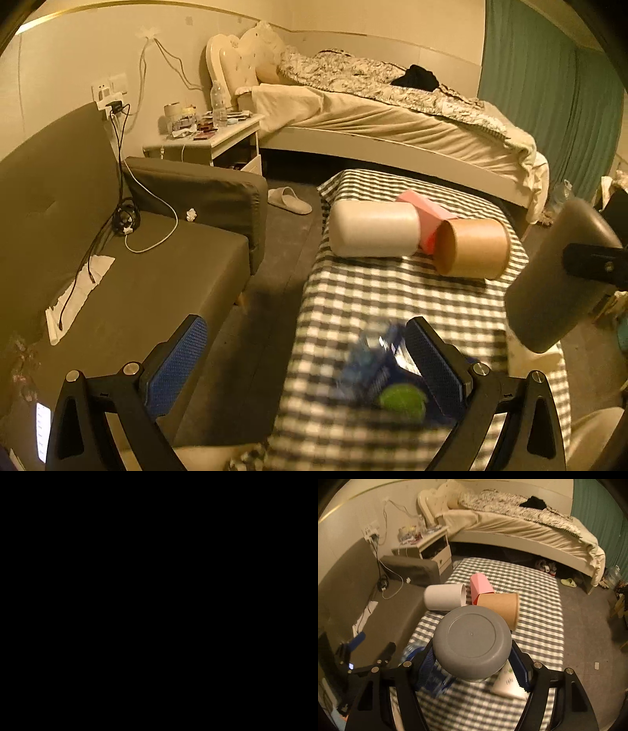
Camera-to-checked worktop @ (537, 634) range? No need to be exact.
The camera is 27 cm from the checked worktop @ (537, 634).
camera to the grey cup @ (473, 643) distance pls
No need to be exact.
8 cm.
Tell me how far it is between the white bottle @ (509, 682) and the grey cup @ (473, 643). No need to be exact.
I'd say 14 cm.
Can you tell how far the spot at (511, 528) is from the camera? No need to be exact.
I'd say 88 cm.
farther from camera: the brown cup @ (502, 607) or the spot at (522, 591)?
The spot at (522, 591) is more distant.
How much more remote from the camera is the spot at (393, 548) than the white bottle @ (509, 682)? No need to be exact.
by 67 cm
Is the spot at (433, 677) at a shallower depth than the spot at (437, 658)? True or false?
False
